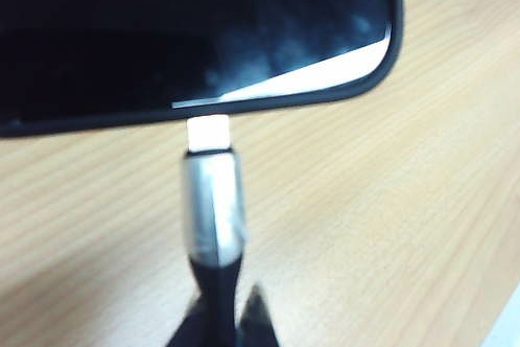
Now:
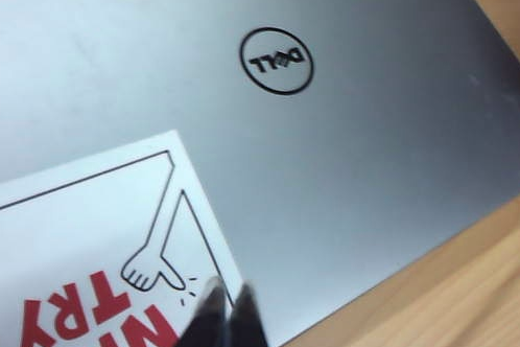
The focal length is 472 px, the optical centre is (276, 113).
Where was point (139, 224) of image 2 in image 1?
out of view
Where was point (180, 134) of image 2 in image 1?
out of view
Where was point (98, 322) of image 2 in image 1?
out of view
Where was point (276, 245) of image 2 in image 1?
out of view
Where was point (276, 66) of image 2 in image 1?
out of view
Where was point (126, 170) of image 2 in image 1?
out of view
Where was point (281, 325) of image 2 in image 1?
out of view
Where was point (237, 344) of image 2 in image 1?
on the gripper
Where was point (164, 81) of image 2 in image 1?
out of view
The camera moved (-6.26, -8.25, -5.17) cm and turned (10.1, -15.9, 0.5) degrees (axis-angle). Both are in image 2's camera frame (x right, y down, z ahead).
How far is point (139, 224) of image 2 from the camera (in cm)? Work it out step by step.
In image 1: out of view, so can't triangulate
Depth ~ 18.1 cm
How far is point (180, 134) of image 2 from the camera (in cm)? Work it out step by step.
In image 1: out of view, so can't triangulate
Depth ~ 20.3 cm
